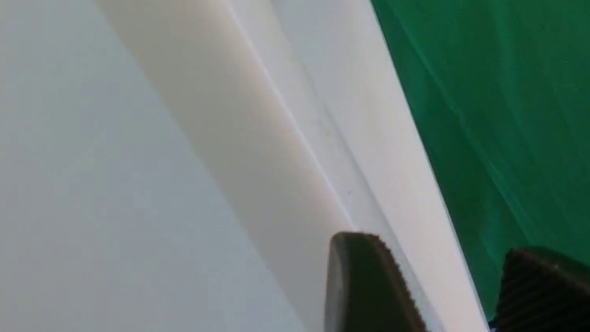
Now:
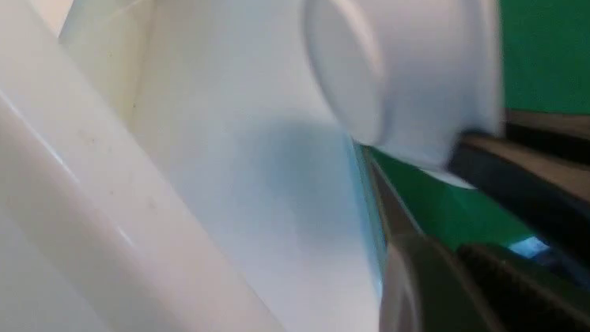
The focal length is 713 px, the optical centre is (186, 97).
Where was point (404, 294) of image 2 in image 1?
on the gripper
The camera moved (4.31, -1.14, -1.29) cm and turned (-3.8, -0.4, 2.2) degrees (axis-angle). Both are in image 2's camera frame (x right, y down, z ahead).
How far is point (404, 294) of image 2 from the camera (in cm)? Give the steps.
Match in image 1: it moves with the camera, so can't triangulate
Depth by eye ≈ 10.5 cm
